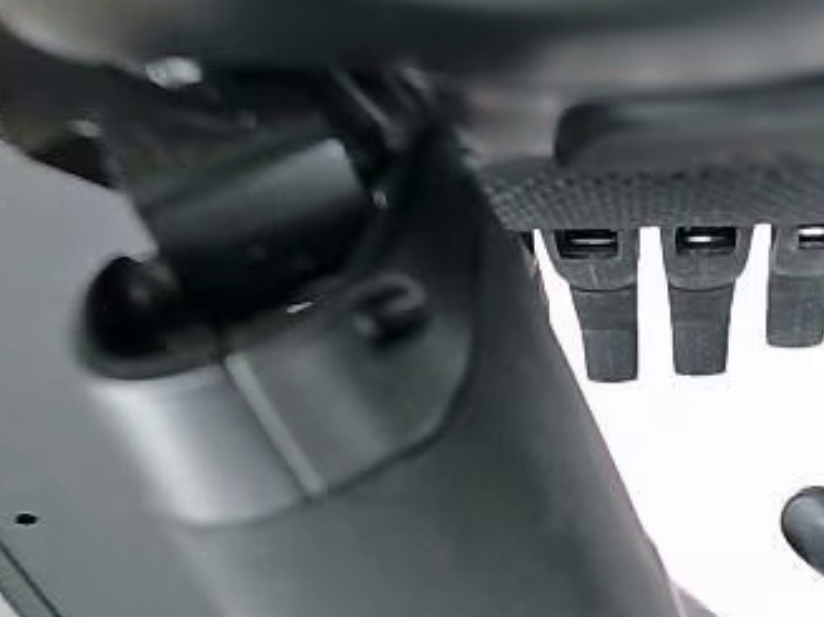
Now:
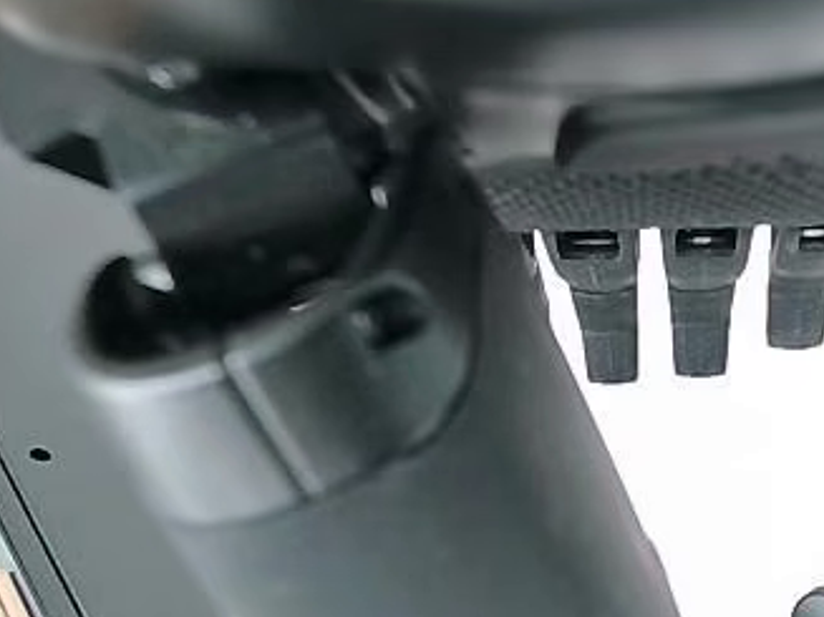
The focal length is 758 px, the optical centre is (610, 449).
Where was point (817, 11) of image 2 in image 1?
on the gripper
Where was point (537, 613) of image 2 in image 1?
on the gripper
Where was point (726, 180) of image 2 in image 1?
on the gripper
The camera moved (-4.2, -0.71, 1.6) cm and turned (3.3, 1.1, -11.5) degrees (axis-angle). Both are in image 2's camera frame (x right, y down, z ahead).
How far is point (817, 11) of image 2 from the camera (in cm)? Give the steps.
In image 1: it moves with the camera, so can't triangulate
Depth: about 4.9 cm
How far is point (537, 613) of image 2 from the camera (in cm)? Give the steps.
In image 1: it moves with the camera, so can't triangulate
Depth: about 6.8 cm
